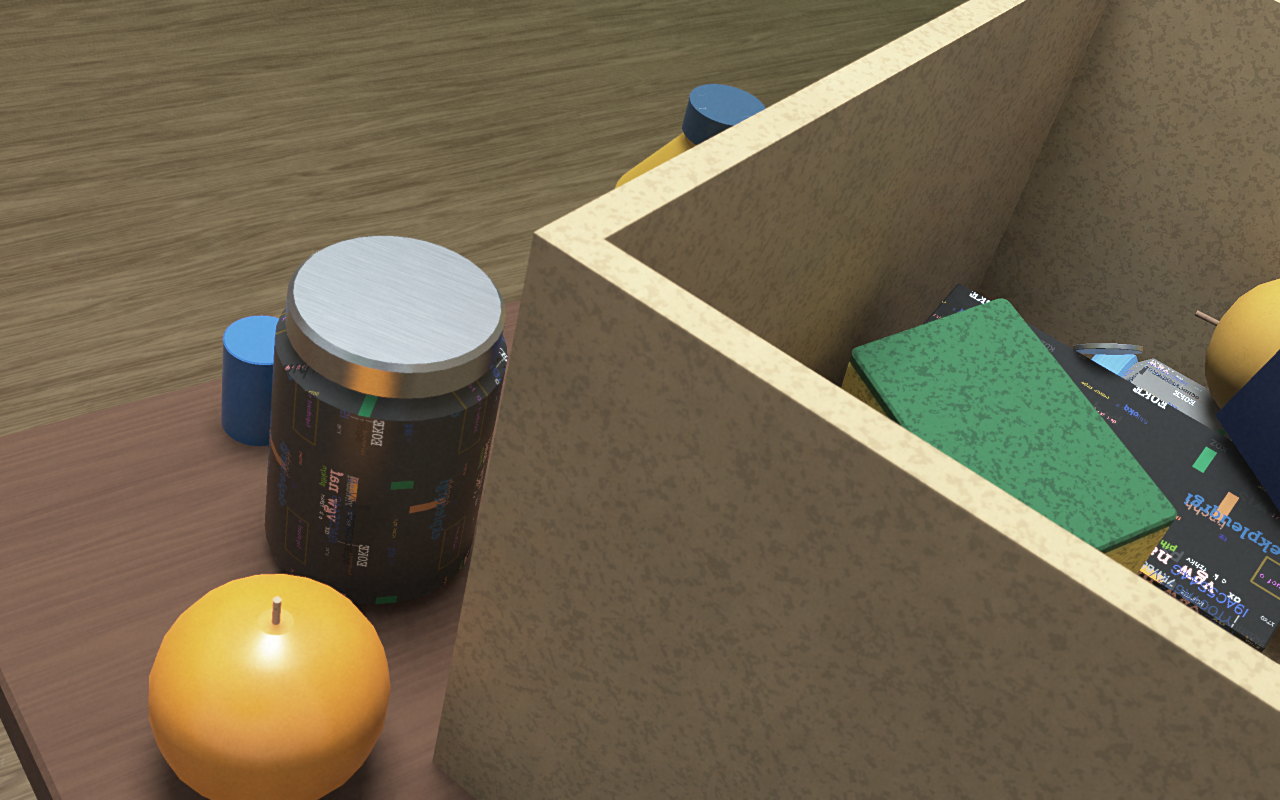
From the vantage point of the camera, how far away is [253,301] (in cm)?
181.0

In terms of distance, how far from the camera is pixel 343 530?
0.500 m

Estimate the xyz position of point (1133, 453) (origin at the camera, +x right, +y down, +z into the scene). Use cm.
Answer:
(17.7, 1.9, 51.6)

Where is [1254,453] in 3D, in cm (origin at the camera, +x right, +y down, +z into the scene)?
(21.3, 1.9, 50.0)

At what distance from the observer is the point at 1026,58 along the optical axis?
55.9 cm

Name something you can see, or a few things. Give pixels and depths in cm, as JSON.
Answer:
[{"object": "cylinder", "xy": [248, 379], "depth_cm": 55.7}, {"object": "coin", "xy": [1108, 349], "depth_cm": 53.1}]

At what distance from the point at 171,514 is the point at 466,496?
0.120 metres

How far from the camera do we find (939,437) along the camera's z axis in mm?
469

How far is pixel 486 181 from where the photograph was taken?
6.960 ft

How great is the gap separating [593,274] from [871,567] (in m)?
0.094

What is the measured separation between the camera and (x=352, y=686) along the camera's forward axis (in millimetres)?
434

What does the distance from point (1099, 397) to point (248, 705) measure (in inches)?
12.47

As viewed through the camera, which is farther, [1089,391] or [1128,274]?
[1128,274]

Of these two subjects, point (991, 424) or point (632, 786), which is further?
point (991, 424)

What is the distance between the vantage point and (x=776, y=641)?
1.170 ft

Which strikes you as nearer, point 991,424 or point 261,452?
point 991,424

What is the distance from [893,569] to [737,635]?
0.057m

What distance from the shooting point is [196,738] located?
0.421 meters
